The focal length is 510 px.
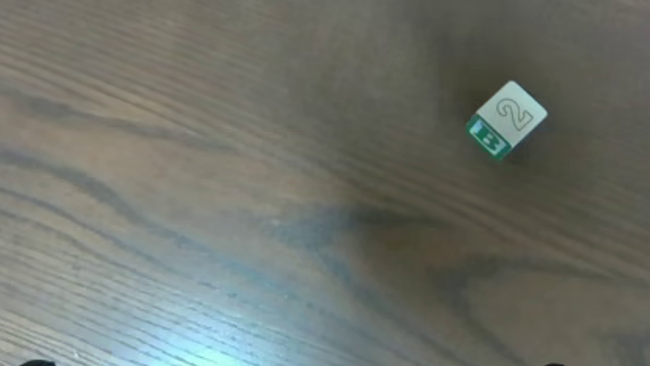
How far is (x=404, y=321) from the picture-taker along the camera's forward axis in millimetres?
308

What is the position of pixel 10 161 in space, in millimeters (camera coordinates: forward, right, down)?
(329, -212, -15)

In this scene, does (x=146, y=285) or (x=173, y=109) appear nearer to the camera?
(x=146, y=285)

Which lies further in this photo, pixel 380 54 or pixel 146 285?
pixel 380 54

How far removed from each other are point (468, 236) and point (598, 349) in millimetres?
99

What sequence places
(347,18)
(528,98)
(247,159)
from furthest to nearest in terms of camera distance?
(347,18)
(247,159)
(528,98)

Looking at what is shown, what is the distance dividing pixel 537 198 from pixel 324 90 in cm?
15.1

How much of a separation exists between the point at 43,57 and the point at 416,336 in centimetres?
31.2

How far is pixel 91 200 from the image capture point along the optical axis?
12.73 inches

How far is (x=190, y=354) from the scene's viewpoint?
30.2 cm

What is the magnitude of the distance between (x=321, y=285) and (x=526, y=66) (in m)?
0.195

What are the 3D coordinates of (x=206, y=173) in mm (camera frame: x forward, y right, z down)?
(328, -77, -6)

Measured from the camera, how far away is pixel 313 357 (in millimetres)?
302

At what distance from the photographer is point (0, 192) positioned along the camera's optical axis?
0.324m

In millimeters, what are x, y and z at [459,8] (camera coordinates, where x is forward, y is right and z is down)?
(355, 89, -117)

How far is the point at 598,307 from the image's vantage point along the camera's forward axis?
0.311 m

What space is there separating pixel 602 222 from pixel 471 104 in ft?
0.353

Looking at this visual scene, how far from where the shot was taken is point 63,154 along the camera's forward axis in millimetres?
330

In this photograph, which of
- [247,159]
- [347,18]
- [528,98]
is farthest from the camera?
[347,18]

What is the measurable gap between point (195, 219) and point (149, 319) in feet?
0.225

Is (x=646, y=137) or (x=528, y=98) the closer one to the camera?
(x=528, y=98)

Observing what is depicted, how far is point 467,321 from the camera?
30.8cm

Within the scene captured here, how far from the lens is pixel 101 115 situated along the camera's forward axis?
0.336m
